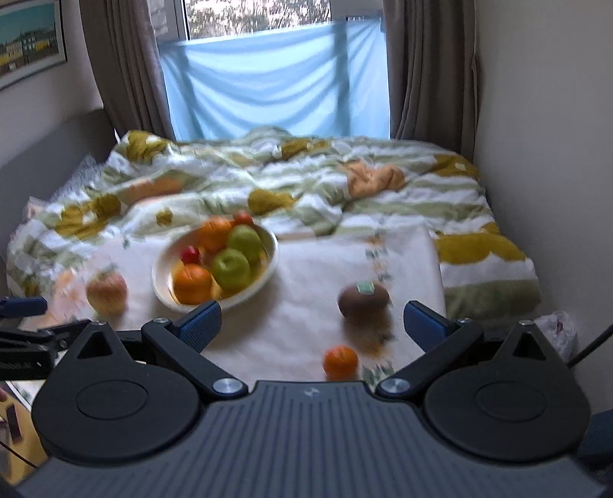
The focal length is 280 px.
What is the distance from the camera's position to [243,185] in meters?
0.93

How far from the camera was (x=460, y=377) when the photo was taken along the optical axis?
54 millimetres

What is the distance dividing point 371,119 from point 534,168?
980mm

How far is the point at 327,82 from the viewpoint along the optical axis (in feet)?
4.52

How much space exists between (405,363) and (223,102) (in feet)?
5.42

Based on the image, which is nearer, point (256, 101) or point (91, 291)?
point (91, 291)

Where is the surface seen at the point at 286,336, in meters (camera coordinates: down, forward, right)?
(0.120, 0.326, -0.028)

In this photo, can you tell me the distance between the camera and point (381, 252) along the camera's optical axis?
1.396 feet

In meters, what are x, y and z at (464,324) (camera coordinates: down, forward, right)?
(0.030, 0.083, 0.052)

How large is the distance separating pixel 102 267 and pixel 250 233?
1.083 ft

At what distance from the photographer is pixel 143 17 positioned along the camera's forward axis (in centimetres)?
98.7

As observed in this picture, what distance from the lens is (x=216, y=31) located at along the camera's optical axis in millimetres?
1247

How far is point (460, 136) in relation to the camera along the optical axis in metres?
1.24

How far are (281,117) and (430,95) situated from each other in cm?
82.2

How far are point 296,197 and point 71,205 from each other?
0.97 metres

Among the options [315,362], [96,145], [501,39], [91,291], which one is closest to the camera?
[315,362]

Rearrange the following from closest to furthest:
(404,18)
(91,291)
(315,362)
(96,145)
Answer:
(315,362) → (91,291) → (404,18) → (96,145)

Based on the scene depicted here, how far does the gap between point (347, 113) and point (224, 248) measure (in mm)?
1292

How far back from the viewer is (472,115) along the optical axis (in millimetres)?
1107

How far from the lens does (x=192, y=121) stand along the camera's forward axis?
158.7 centimetres

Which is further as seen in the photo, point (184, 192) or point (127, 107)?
point (127, 107)

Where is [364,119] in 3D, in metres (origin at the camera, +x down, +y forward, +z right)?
(-0.643, 1.482, 0.304)

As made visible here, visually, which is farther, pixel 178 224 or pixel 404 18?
pixel 404 18
